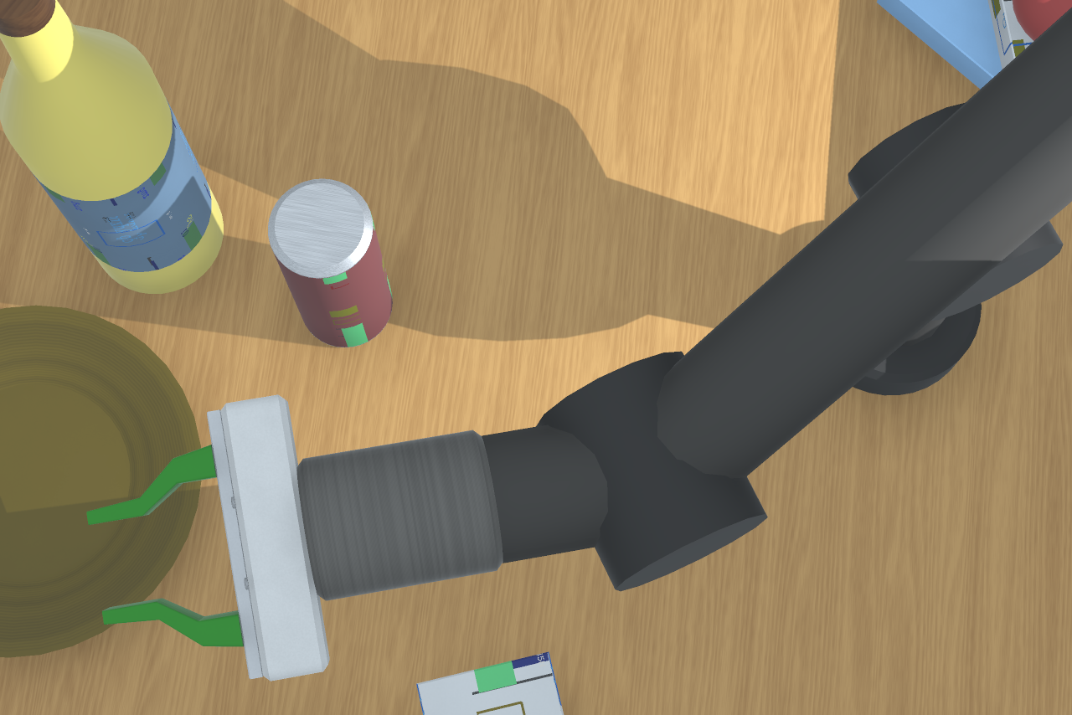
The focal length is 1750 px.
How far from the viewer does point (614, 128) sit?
1.037 m

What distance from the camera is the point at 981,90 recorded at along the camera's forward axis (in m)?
0.674

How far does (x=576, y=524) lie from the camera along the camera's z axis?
0.729 m

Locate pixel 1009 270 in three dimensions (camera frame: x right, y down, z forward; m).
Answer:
(0.222, -0.041, 0.822)

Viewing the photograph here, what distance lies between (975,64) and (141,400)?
20.45 inches

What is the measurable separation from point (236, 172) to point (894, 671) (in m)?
0.471

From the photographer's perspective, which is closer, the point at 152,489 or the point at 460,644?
the point at 152,489

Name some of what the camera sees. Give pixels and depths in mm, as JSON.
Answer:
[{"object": "bottle", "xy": [106, 148], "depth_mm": 824}]

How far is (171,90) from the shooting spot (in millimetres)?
1044

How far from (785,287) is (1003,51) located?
390mm

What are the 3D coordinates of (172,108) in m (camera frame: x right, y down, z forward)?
(-0.216, -0.148, 1.041)

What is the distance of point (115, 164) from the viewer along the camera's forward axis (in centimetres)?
83.3

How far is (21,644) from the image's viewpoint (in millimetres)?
938

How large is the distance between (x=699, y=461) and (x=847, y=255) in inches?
4.14

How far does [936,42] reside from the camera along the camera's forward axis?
1.041 metres

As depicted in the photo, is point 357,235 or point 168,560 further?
point 168,560

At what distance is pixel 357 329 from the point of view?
968mm
